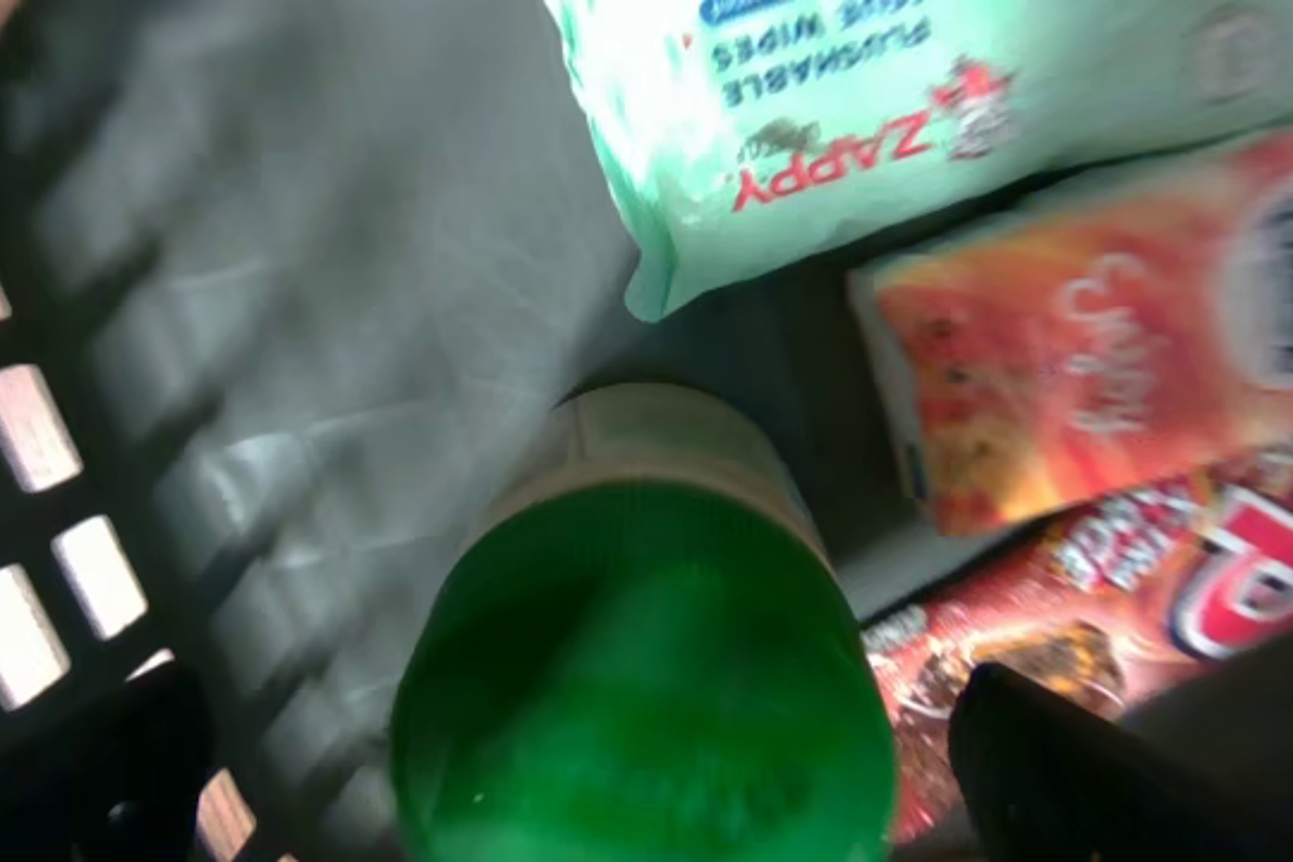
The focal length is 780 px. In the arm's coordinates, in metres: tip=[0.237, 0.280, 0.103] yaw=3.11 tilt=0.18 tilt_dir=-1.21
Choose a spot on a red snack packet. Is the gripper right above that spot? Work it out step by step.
Red snack packet: pixel (1181, 566)
Where the gripper would land: (565, 706)
Gap right in the image ≈ 0.116 m
Gap up in the image ≈ -0.007 m (measured in the arm's xy plane; from this camera angle, the point appears above the landing spot)
Image right, in the arm's axes = (cos(yaw), sin(yaw)) = (cos(3.11), sin(3.11)) = (-1.000, 0.032)
Image up, in the arm's axes = (-sin(yaw), cos(yaw)) = (-0.032, -1.000)
Move = gap right × image right + gap up × image up = 0.116 × (-1.000, 0.032) + (-0.007) × (-0.032, -1.000) = (-0.116, 0.011) m
New position = tip + move = (0.237, 0.280) + (-0.116, 0.011) = (0.121, 0.291) m
Distance to move = √((-0.116)² + 0.011²) = 0.117 m
Lined up (within 0.02 m)? 0.117 ≥ 0.02, so no
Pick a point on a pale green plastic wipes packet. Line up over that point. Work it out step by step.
Pale green plastic wipes packet: pixel (803, 118)
Where the gripper would land: (565, 706)
Gap right in the image ≈ 0.034 m
Gap up in the image ≈ 0.073 m
Image right, in the arm's axes = (cos(yaw), sin(yaw)) = (cos(3.11), sin(3.11)) = (-1.000, 0.032)
Image up, in the arm's axes = (-sin(yaw), cos(yaw)) = (-0.032, -1.000)
Move = gap right × image right + gap up × image up = 0.034 × (-1.000, 0.032) + 0.073 × (-0.032, -1.000) = (-0.036, -0.072) m
New position = tip + move = (0.237, 0.280) + (-0.036, -0.072) = (0.201, 0.208) m
Distance to move = √((-0.036)² + (-0.072)²) = 0.080 m
Lined up before moving (within 0.02 m)? 0.080 ≥ 0.02, so no
